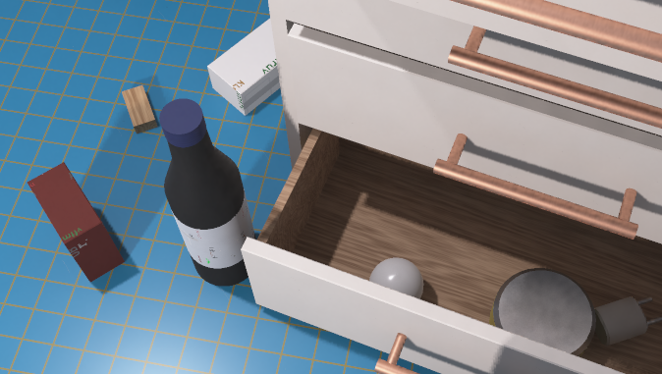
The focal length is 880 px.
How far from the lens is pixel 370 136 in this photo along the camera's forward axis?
27.12 inches

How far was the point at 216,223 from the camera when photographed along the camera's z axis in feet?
2.286

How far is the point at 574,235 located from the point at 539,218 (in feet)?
0.112

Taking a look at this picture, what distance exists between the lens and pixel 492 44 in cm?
54.0

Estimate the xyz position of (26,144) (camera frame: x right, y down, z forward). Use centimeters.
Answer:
(-30.2, -4.2, 88.4)

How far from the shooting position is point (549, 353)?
0.631 metres

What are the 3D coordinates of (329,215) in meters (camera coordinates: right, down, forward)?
(-0.001, 0.026, 0.817)

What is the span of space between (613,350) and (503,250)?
0.417 ft

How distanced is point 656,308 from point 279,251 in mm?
338

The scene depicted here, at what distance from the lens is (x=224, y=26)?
0.950m

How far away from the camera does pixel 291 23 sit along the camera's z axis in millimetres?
637

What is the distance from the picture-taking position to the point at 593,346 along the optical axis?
2.451ft

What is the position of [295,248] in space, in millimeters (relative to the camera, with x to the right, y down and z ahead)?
(-32, 56, 801)

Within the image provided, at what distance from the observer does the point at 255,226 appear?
831 mm

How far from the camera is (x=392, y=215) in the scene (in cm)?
81.5

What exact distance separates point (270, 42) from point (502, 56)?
38.7 cm
